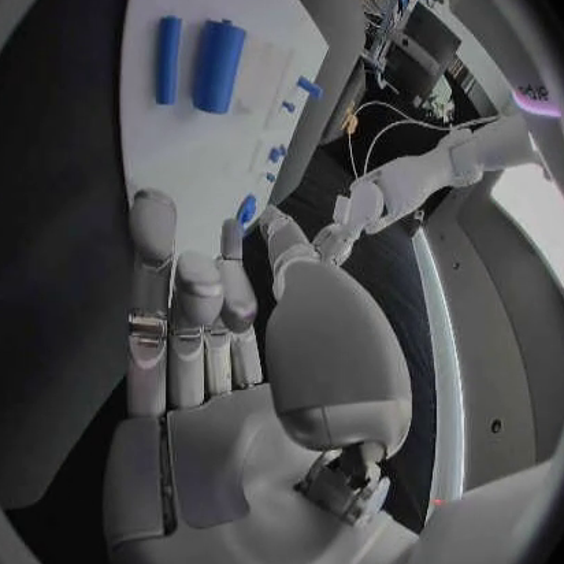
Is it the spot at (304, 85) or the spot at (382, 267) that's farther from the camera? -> The spot at (382, 267)
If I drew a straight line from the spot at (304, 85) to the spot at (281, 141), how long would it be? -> 11.6cm
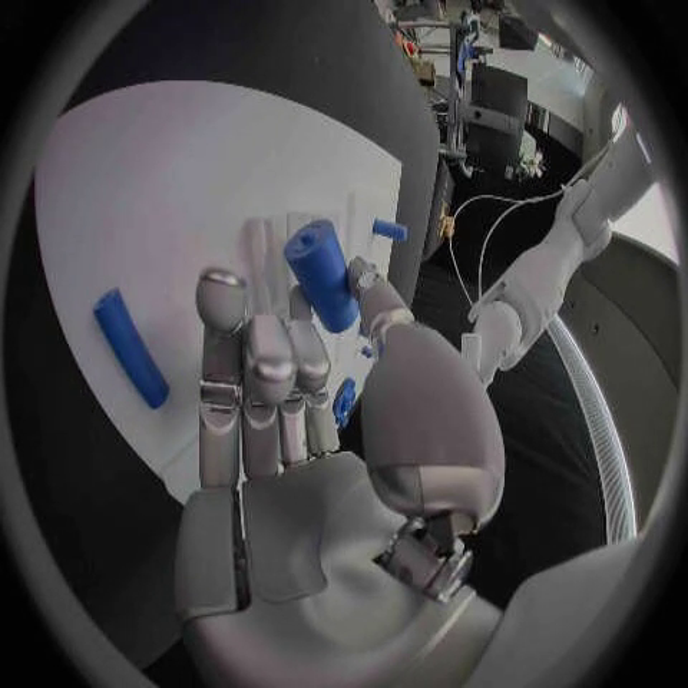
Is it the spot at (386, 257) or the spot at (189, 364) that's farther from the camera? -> The spot at (386, 257)
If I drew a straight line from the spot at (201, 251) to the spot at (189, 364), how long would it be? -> 5.2cm
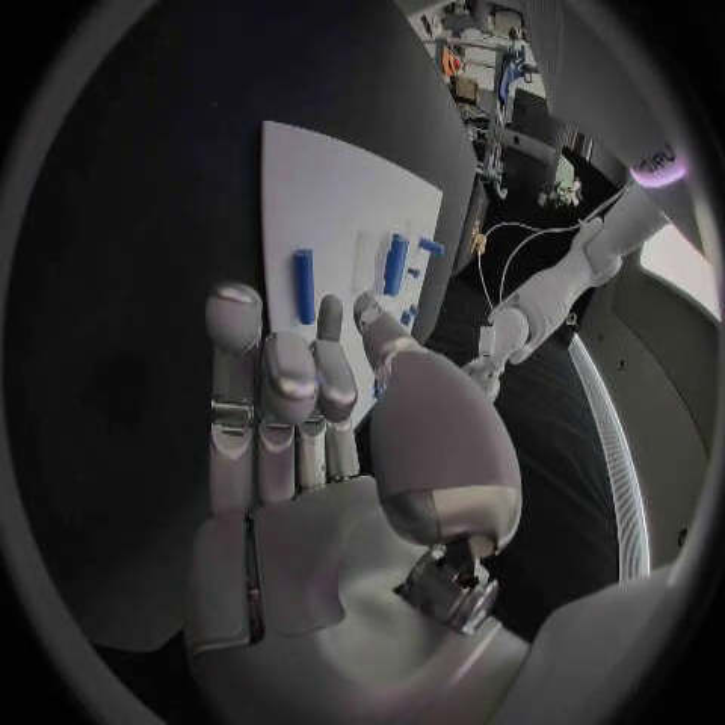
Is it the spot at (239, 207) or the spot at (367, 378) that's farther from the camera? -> The spot at (367, 378)
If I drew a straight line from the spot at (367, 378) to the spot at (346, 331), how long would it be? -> 13.6cm
